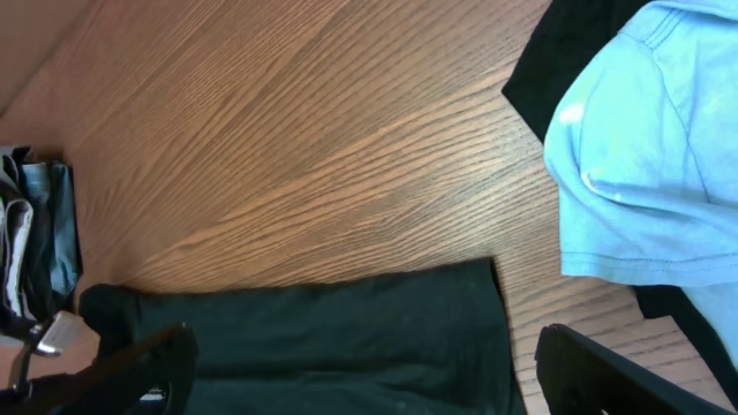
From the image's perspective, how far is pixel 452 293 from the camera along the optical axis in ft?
0.983

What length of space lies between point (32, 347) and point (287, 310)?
439mm

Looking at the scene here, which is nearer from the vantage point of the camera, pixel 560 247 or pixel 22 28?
pixel 560 247

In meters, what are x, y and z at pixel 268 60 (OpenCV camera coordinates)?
(-0.100, -0.149, 0.381)

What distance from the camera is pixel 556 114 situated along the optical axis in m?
0.251

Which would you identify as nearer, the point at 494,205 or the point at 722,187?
the point at 722,187

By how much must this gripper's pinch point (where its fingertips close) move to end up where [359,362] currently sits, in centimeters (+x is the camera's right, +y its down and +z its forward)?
(-0.6, 10.9, 24.7)

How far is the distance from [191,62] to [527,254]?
0.412 meters

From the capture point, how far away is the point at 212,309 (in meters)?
0.429

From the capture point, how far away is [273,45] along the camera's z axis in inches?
14.80

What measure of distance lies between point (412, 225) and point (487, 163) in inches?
3.10

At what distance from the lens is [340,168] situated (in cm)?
34.6

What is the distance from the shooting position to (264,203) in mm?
391

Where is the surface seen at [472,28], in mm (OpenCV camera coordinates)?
(82, -136, 285)

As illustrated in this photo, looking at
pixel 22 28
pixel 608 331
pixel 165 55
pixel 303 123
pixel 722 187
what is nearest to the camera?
pixel 722 187

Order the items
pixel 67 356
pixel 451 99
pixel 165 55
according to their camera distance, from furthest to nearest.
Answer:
pixel 67 356 > pixel 165 55 > pixel 451 99

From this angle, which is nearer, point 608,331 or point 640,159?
point 640,159

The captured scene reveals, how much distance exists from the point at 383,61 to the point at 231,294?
0.295 metres

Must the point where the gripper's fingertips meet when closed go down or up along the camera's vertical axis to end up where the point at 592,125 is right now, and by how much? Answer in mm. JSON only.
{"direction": "up", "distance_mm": 87}

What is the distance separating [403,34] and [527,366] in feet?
0.921

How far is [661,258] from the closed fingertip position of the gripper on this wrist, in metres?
0.215

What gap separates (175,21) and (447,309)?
0.448m

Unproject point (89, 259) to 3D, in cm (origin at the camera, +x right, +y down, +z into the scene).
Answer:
(-41.5, 8.1, 55.7)

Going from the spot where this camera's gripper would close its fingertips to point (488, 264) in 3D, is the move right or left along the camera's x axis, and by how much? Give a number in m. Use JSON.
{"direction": "right", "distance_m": 0.094}

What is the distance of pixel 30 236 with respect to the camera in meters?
0.517

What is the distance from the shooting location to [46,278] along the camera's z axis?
1.794ft

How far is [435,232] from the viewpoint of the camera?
30.7 centimetres
